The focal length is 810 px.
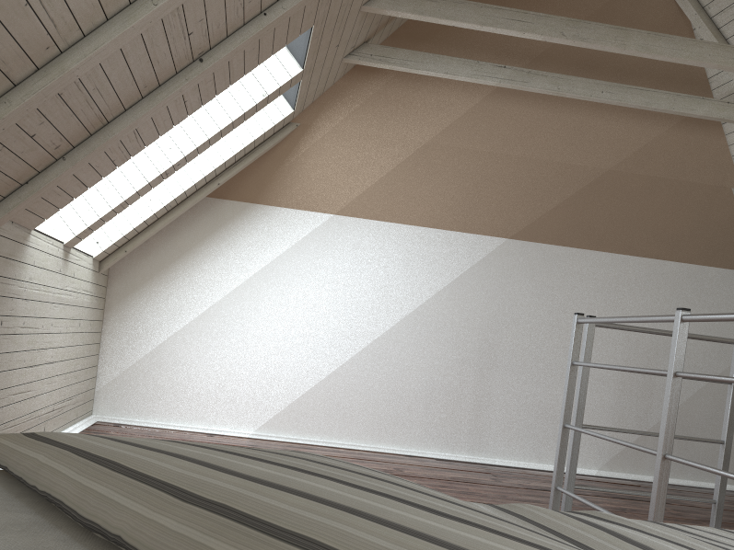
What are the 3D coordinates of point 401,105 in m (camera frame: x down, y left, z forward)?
(-0.86, -0.17, 4.26)

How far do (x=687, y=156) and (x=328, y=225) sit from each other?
196cm

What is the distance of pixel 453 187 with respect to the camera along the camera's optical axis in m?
4.52

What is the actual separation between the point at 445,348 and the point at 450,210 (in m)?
0.77

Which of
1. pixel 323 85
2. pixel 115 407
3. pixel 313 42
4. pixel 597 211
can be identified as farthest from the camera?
pixel 597 211

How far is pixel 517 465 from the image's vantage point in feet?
15.1

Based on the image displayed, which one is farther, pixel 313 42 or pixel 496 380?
pixel 496 380

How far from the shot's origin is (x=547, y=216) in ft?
15.3

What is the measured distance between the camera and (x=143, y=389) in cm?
435

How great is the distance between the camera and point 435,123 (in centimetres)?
432

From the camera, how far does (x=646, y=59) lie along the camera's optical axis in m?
4.20

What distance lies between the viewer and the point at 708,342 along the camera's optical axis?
486 centimetres

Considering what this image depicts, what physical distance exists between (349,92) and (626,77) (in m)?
1.39

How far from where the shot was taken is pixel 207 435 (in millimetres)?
4282

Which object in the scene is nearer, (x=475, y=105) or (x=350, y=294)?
(x=475, y=105)

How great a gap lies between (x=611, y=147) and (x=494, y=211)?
0.69 meters

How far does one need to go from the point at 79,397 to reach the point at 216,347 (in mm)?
814

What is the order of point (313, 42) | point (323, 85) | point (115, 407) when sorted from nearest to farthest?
point (313, 42) → point (323, 85) → point (115, 407)

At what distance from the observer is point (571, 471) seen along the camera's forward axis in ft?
10.7

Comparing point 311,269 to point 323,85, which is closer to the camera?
point 323,85

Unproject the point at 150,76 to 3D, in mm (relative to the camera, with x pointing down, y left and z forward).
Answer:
(-548, 602, 2286)

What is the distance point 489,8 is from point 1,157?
1994 millimetres

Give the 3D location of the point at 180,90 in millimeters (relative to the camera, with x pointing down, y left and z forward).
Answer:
(-540, 552, 2425)
